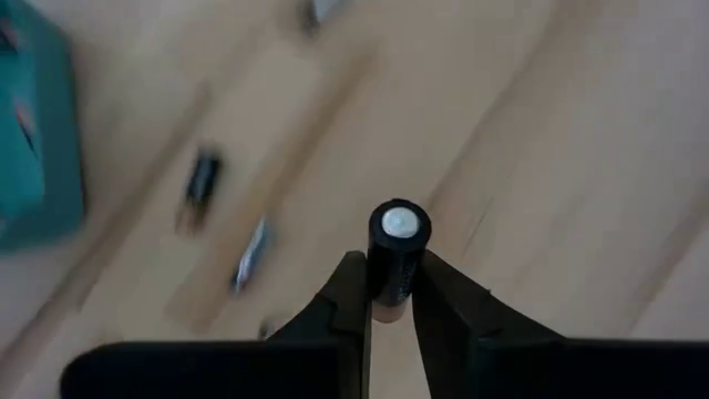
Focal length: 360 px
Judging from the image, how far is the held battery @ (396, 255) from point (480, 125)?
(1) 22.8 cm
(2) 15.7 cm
2
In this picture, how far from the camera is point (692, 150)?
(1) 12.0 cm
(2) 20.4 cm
2
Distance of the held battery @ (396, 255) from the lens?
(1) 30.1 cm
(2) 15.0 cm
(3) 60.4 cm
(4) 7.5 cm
4
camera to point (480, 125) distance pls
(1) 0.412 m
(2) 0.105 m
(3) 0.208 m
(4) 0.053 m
3
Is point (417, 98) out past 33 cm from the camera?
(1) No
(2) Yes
1
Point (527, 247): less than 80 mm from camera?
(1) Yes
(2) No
2
